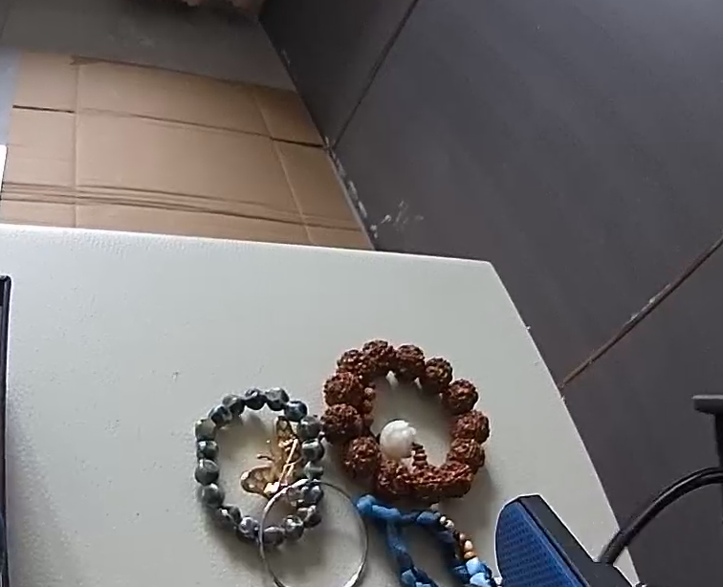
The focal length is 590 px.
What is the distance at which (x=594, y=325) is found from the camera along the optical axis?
739 mm

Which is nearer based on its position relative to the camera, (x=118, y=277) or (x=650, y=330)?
(x=118, y=277)

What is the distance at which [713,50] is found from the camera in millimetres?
586

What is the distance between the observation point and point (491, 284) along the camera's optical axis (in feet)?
1.35

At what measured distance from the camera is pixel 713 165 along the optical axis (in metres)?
0.60

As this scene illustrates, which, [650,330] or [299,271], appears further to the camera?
[650,330]

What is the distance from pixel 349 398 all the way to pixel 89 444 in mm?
118

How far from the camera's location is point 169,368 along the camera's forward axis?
248mm

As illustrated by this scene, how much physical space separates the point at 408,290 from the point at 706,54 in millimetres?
552

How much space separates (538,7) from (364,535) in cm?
84.3

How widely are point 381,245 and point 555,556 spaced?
106.6cm

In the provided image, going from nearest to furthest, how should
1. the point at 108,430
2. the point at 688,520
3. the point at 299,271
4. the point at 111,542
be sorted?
the point at 111,542 → the point at 108,430 → the point at 299,271 → the point at 688,520

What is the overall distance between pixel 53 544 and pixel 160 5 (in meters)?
1.66

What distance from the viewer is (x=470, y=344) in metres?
0.36

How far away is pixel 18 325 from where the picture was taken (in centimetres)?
22.2

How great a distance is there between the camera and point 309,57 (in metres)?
1.40

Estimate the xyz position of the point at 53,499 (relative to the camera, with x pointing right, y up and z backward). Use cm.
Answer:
(-11.1, -7.6, -18.5)

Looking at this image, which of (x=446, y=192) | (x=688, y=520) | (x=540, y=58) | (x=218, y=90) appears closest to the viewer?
(x=688, y=520)

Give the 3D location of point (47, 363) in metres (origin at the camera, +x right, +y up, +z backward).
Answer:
(-0.130, -0.029, -0.219)

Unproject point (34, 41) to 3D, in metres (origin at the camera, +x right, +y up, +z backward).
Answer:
(-0.717, 0.599, -1.111)

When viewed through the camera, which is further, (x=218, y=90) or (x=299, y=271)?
(x=218, y=90)

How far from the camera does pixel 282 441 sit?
24.7cm

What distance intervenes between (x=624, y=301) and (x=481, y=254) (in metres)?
0.27
